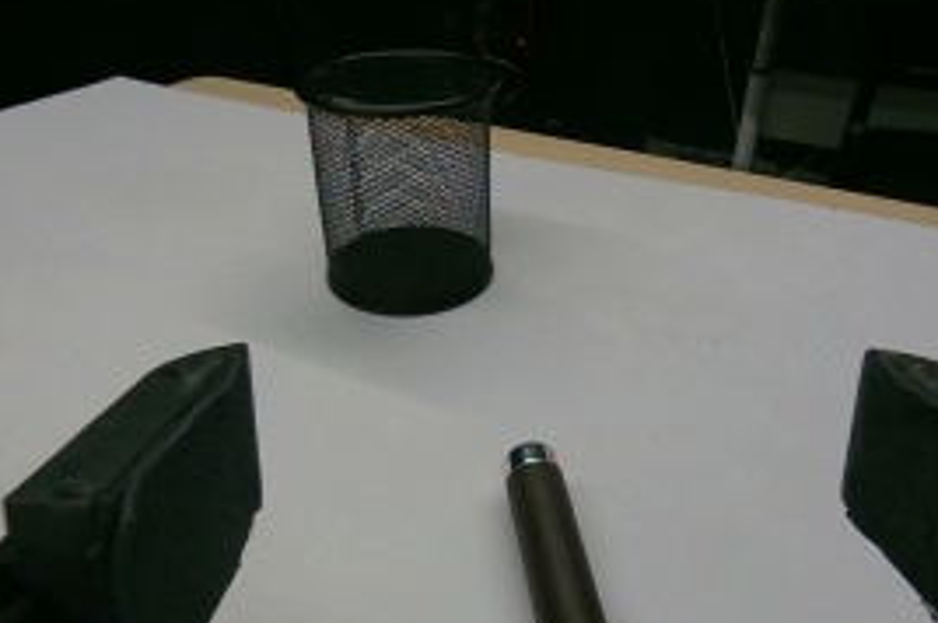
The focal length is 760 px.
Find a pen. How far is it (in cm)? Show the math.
Location: (568, 610)
Edge pixels: (538, 614), (595, 598)
Span in the image = sqrt((595 - 538)^2 + (614 - 598)^2) = 59 px
True span: about 1.6 cm
Depth = focal length * true span / span in the image = 760 * 1.6 / 59 = 20.6 cm
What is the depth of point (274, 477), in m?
0.268
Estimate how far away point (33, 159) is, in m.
0.513
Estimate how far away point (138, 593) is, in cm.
6.5
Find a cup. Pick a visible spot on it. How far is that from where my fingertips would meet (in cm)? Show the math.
Where the fingertips would meet: pixel (545, 383), depth: about 11.2 cm
Cup: pixel (411, 180), depth: about 31.5 cm
Forward = object depth - fingertip depth = 31.5 - 11.2 = 20.3 cm
Right of the fingertips: about -3.9 cm
Down from the fingertips: about -7.2 cm
Straight-line distance = sqrt(forward^2 + right^2 + down^2) = sqrt(20.3^2 + (-3.9)^2 + (-7.2)^2) = 21.9 cm
